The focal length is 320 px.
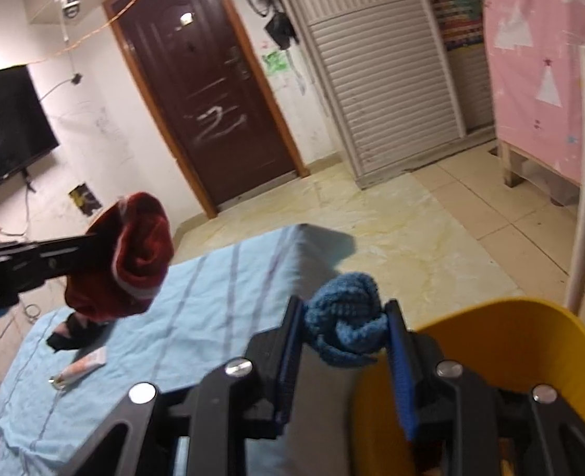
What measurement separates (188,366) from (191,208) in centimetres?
252.8

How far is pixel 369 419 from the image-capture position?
0.790 feet

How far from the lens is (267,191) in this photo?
2.575 m

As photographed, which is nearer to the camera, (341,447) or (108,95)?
(341,447)

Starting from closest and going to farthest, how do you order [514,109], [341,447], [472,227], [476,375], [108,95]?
[476,375], [341,447], [514,109], [472,227], [108,95]

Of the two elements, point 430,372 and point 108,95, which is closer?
point 430,372

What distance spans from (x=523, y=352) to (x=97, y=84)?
2.790 meters

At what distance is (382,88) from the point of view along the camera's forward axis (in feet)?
5.282

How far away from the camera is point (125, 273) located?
13.9cm

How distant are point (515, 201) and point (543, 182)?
0.172 metres

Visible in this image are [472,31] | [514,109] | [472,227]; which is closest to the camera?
[514,109]

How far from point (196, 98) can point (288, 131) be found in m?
0.756

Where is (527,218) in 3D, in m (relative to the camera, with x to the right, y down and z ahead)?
(1.009, -0.084, 1.121)

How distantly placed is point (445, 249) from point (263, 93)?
1.676m

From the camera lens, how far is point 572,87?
66.7 centimetres

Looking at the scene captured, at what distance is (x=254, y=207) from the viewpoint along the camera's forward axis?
7.957 feet

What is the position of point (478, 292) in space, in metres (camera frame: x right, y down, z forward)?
(0.653, 0.199, 0.990)

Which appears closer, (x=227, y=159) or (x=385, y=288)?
(x=385, y=288)

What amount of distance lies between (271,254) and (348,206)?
5.263ft

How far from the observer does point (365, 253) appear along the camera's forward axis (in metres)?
1.453

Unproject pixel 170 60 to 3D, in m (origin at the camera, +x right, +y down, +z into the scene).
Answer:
(-0.968, -1.305, 2.028)

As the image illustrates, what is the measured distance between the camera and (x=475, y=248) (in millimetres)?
1154

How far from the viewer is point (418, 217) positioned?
1.474m
